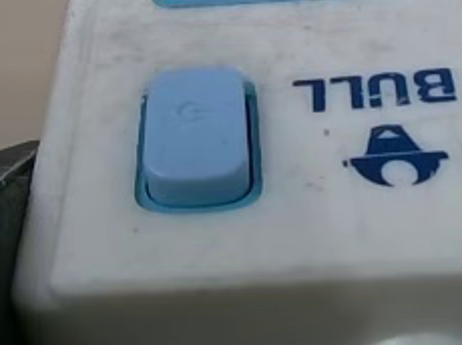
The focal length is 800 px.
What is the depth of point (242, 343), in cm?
7.5
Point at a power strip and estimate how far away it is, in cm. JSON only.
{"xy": [308, 207], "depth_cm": 7.6}
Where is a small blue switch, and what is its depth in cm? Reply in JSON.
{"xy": [197, 157], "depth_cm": 7.7}
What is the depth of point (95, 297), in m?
0.07
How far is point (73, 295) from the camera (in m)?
0.07
